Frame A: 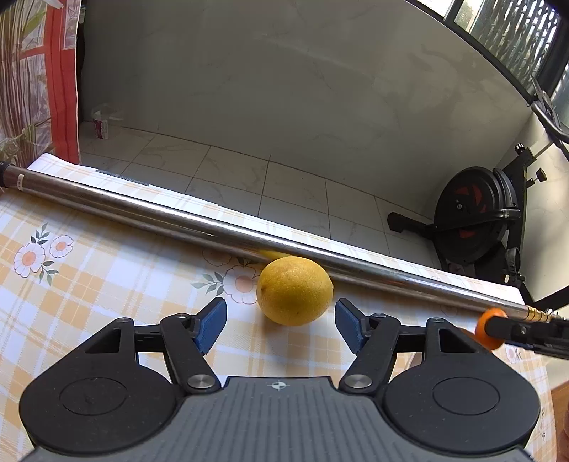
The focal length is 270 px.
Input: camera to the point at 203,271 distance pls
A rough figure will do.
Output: I'd estimate 0.22 metres.
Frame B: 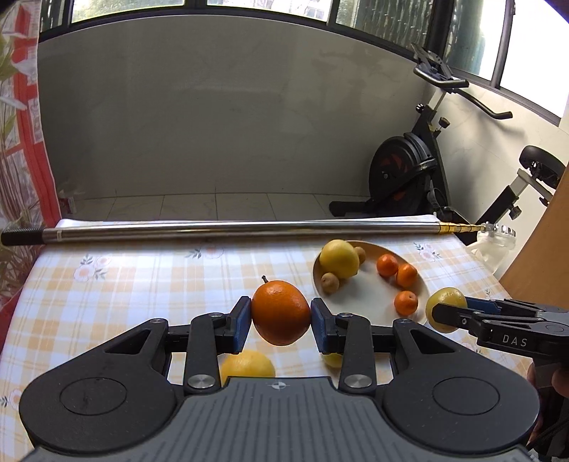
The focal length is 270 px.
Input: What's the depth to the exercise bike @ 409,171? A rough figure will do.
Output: Somewhere near 1.15 metres.
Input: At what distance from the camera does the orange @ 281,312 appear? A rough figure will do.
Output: I'd say 0.13 metres.
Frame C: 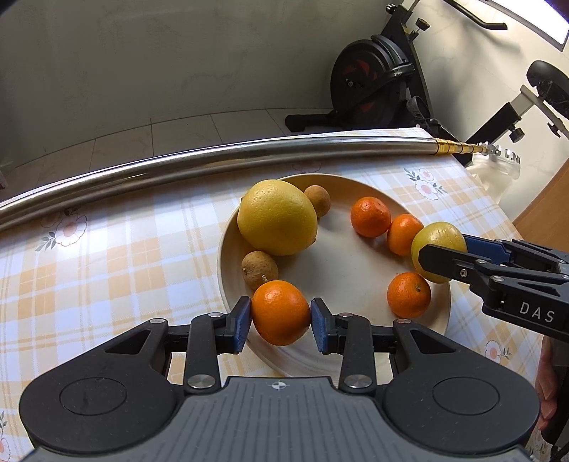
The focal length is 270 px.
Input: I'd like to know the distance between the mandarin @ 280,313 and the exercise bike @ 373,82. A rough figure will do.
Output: About 1.09 metres, straight-line.
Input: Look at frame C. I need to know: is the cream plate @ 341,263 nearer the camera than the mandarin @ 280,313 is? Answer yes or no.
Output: No.
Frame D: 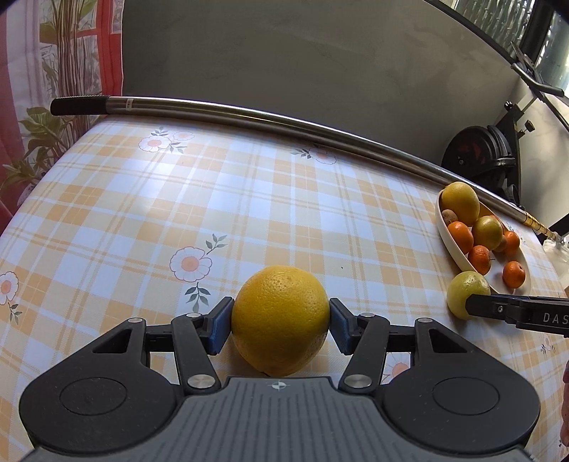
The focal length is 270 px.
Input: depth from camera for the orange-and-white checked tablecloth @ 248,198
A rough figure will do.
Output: Somewhere near 0.25 metres.
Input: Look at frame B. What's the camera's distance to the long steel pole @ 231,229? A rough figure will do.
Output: It's roughly 0.44 metres from the lens.
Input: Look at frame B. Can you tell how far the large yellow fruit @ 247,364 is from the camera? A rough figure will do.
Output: It's 0.23 metres away.
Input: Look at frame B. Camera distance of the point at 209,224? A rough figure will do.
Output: Its depth is about 0.43 metres.
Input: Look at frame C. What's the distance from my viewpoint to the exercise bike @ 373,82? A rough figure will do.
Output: 0.89 metres.
